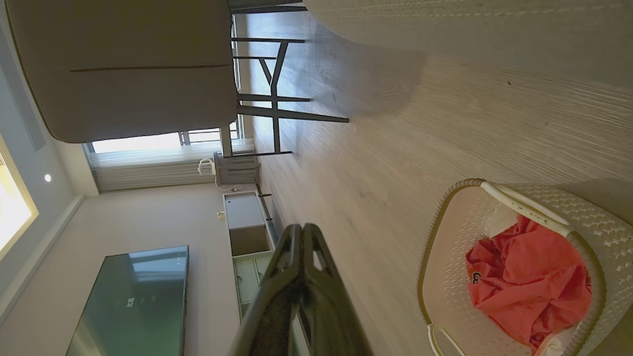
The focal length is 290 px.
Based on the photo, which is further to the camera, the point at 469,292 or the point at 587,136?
the point at 469,292

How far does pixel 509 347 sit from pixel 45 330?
2782 millimetres

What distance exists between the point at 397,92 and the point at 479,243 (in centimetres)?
46.3

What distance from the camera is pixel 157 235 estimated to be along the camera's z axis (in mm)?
2727

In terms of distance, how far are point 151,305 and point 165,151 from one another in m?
1.81

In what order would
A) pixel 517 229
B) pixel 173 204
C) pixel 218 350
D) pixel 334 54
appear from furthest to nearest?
pixel 173 204, pixel 218 350, pixel 334 54, pixel 517 229

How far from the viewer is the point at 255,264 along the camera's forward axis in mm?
2059

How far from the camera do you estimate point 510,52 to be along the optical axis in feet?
0.62

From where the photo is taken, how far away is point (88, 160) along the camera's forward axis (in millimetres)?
3093

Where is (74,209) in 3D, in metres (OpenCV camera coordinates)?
(-2.664, 0.344, 3.024)

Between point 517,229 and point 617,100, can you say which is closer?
point 617,100

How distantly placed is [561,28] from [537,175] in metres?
0.40

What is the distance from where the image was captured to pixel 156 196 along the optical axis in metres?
3.25

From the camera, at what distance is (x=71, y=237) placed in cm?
269.4

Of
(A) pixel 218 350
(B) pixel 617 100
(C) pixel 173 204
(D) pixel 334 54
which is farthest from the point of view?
(C) pixel 173 204

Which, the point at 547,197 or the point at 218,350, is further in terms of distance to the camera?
the point at 218,350

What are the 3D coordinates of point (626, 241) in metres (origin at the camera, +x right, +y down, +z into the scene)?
(0.334, 0.069, 0.319)

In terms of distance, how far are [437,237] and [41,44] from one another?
3.175 feet

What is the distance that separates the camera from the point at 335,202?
4.419 feet

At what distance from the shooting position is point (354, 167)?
111.7cm

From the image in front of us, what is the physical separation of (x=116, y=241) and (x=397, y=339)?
2.77 m

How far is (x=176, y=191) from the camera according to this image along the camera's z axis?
333.1cm

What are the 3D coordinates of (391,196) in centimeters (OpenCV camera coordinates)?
(22.4, 5.5, 88.8)
